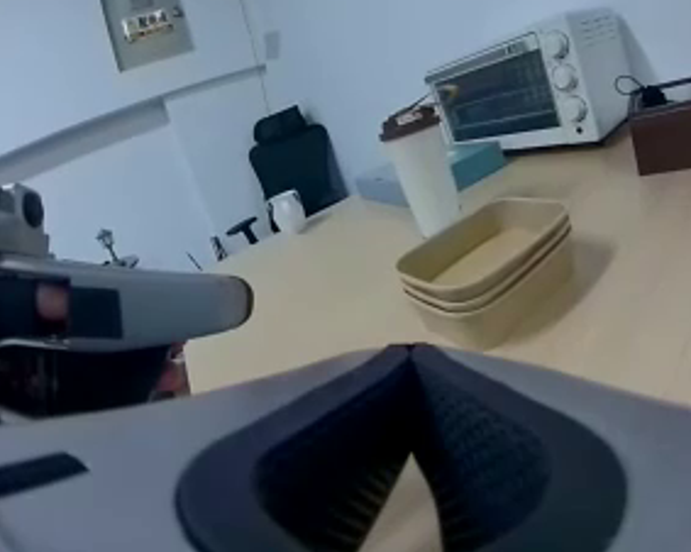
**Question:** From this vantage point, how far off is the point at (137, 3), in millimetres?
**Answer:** 1797 millimetres

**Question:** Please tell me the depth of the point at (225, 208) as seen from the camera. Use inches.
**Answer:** 95.6 inches

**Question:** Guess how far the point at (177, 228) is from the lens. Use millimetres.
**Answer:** 2353 millimetres

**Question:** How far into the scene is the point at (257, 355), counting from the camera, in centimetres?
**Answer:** 44.5 centimetres

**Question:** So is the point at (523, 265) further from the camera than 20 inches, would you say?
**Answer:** No

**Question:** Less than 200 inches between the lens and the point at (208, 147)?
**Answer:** Yes

